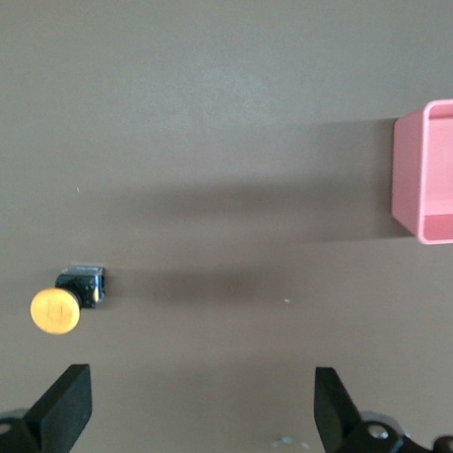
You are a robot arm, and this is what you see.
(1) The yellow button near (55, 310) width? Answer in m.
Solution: Approx. 0.038 m.
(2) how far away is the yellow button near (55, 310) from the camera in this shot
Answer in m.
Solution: Approx. 0.303 m.
